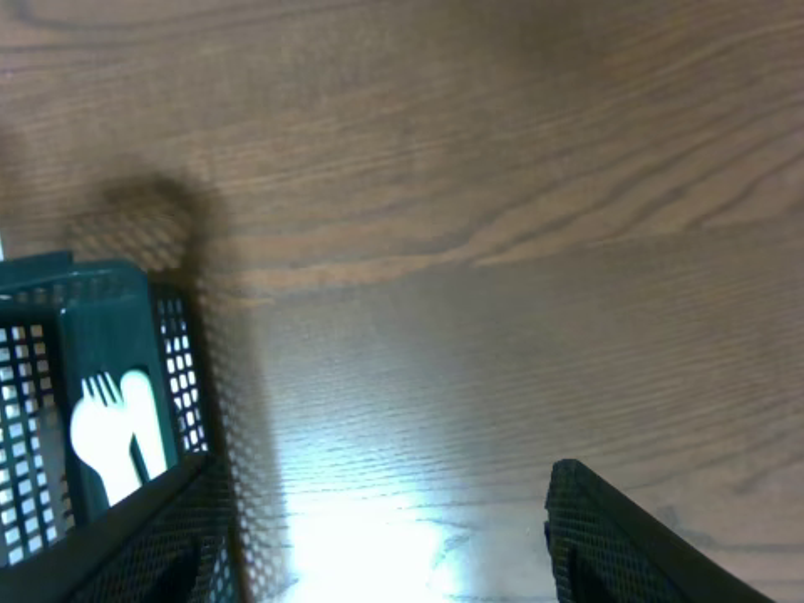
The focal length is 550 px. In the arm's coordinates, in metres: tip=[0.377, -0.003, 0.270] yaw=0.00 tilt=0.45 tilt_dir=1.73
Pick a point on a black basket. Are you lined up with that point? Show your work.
Black basket: pixel (59, 320)
Going straight down, the gripper lands at: (417, 355)
Offset right in the image ≈ -0.256 m
Offset up in the image ≈ 0.021 m
Image right, in the arm's axes = (cos(yaw), sin(yaw)) = (cos(0.00), sin(0.00)) = (1.000, 0.000)
Image up, in the arm's axes = (-sin(yaw), cos(yaw)) = (0.000, 1.000)
Move = offset right * image right + offset up * image up = -0.256 * (1.000, 0.000) + 0.021 * (0.000, 1.000) = (-0.256, 0.021) m
Target = tip + move = (0.377, -0.003) + (-0.256, 0.021) = (0.121, 0.018) m
Length of the move = sqrt((-0.256)^2 + 0.021^2) = 0.257 m
Lined up (within 0.02 m)? 0.257 >= 0.02, so no
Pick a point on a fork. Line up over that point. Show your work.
Fork: pixel (99, 426)
Going straight down, the gripper lands at: (417, 355)
Offset right in the image ≈ -0.223 m
Offset up in the image ≈ -0.053 m
Image right, in the arm's axes = (cos(yaw), sin(yaw)) = (cos(0.00), sin(0.00)) = (1.000, 0.000)
Image up, in the arm's axes = (-sin(yaw), cos(yaw)) = (0.000, 1.000)
Move = offset right * image right + offset up * image up = -0.223 * (1.000, 0.000) + (-0.053) * (0.000, 1.000) = (-0.223, -0.053) m
Target = tip + move = (0.377, -0.003) + (-0.223, -0.053) = (0.154, -0.056) m
Length of the move = sqrt((-0.223)^2 + (-0.053)^2) = 0.229 m
Lined up to begin with (within 0.02 m)? 0.229 >= 0.02, so no
